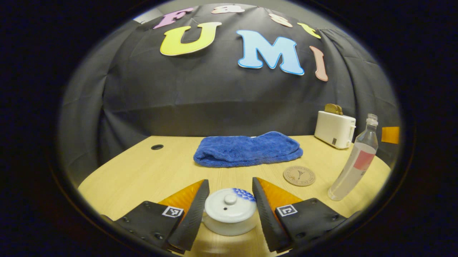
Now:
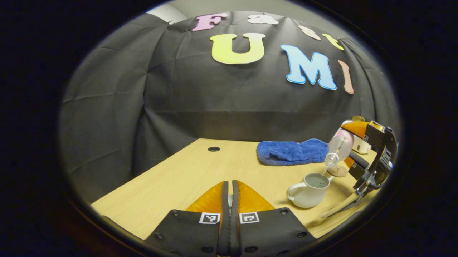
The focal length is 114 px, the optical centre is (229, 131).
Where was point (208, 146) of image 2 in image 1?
[153, 144]
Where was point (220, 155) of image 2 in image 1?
[159, 153]
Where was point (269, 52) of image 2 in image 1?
[223, 39]
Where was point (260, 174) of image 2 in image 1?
[188, 178]
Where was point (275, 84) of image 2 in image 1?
[224, 71]
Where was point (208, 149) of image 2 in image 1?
[151, 147]
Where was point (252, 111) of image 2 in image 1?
[197, 103]
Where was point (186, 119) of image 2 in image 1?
[136, 117]
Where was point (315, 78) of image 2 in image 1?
[276, 62]
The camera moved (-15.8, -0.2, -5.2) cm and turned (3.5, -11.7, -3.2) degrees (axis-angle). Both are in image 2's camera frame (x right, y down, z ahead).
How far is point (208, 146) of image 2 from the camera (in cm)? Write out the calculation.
Match in image 1: (153, 144)
Lens distortion: too large to triangulate
Depth by eye ≈ 55.8 cm
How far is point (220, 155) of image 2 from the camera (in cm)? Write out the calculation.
Match in image 1: (159, 153)
Lens distortion: too large to triangulate
Depth by eye ≈ 46.3 cm
